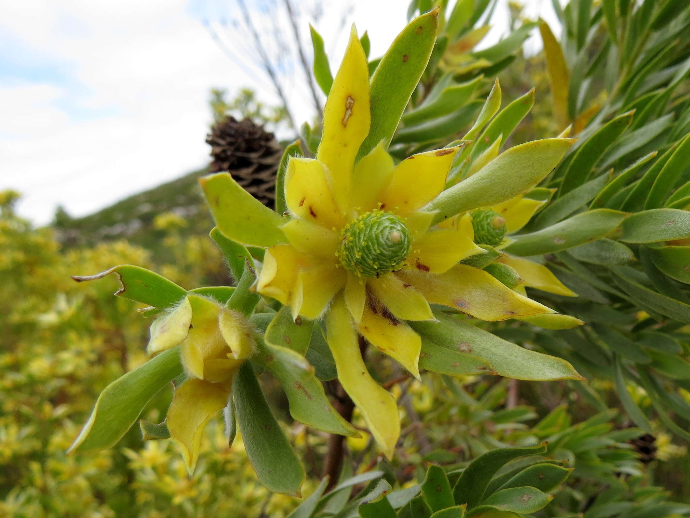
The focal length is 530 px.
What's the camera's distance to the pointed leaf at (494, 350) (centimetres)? ~12.6 cm
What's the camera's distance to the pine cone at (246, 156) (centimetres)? ~20.7 cm
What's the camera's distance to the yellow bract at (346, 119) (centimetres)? ~12.7 cm
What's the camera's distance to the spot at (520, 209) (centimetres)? ~17.2 cm
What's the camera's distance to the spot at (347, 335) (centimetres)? ~12.8 cm
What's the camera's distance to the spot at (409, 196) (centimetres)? ~13.7 cm
